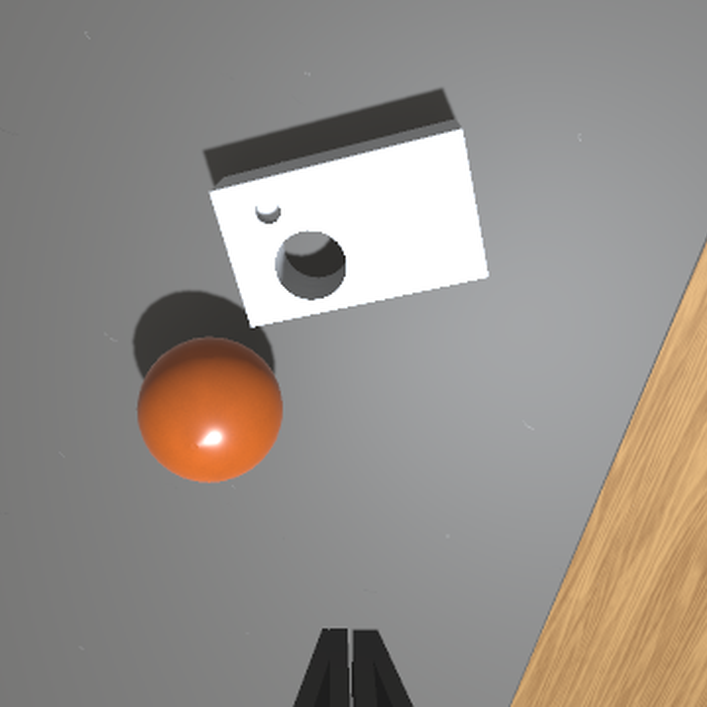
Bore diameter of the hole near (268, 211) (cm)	1.1
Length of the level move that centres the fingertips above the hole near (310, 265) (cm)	2.8
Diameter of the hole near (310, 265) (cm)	3.1
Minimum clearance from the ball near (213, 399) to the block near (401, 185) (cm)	1.2
